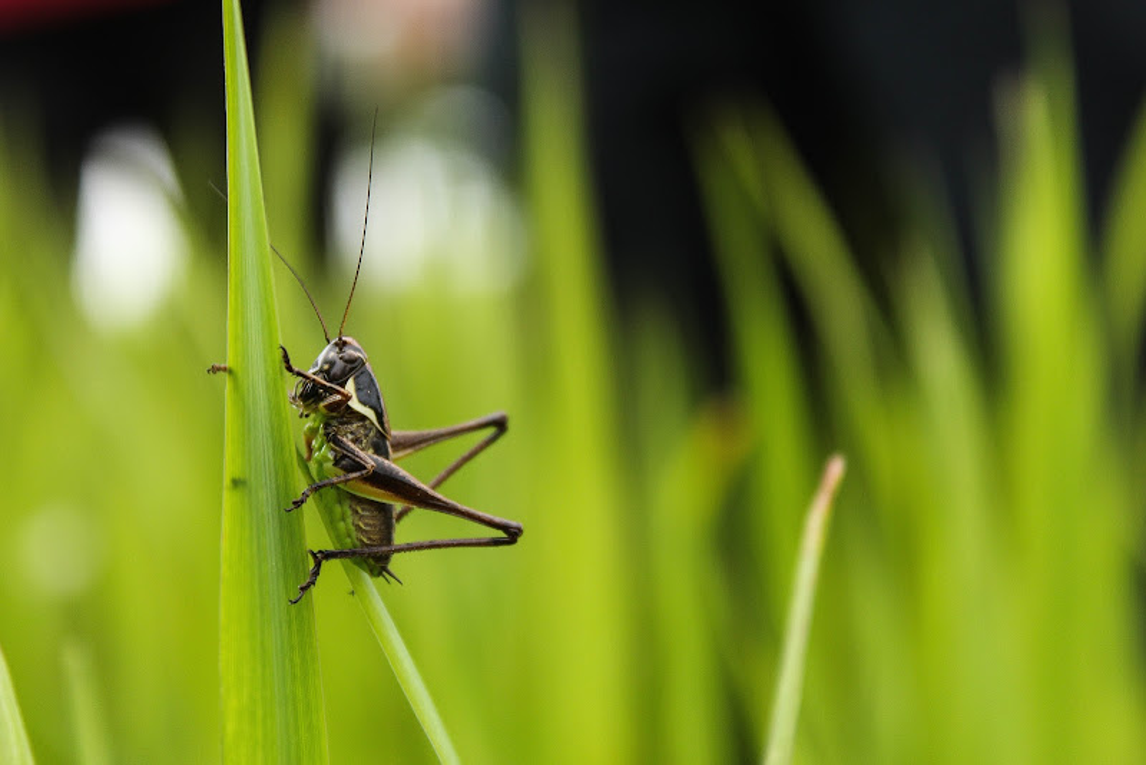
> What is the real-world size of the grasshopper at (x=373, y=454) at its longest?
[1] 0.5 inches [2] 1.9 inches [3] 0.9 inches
3
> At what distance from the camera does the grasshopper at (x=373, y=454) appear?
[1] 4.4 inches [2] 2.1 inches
1
